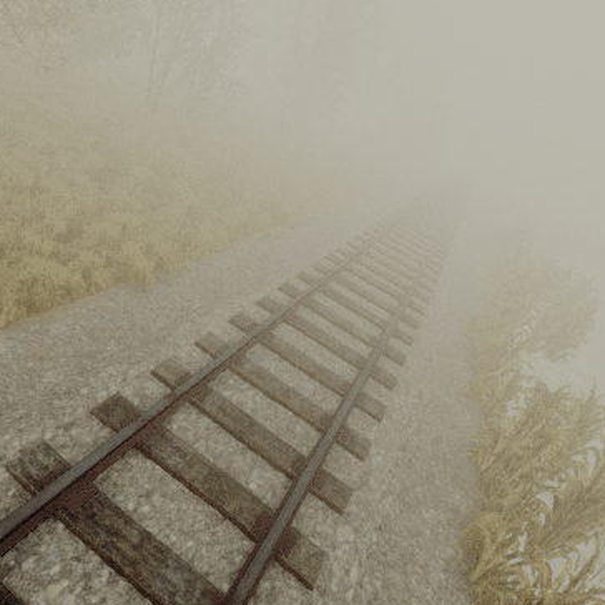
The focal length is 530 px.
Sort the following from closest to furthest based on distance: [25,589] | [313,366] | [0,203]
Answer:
[25,589], [313,366], [0,203]

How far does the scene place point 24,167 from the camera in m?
9.68

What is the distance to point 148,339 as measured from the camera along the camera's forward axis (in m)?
6.74

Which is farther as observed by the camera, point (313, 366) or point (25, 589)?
point (313, 366)

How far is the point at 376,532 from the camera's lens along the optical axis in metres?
5.86

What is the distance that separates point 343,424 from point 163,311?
2.89 metres

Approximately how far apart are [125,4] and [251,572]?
62.4 feet

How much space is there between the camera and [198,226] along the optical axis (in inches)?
434

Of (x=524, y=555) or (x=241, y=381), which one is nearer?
(x=524, y=555)

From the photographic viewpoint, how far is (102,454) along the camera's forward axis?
4.55 meters

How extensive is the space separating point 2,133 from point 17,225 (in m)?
4.58

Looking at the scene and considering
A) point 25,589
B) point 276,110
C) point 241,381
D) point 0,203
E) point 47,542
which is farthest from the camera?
point 276,110

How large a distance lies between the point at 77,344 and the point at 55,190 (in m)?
4.34

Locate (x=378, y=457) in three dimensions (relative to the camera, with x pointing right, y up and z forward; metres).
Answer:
(0.87, -1.81, 6.84)

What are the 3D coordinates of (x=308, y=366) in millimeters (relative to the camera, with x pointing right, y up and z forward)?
(55, -853, 7754)

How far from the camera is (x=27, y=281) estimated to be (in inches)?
272

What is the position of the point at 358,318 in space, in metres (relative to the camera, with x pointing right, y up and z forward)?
(1.01, -0.23, 10.25)

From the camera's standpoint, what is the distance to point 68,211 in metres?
8.87

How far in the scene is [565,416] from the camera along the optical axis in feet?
32.2

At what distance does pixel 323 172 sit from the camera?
2412cm

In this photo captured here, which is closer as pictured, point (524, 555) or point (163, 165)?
point (524, 555)
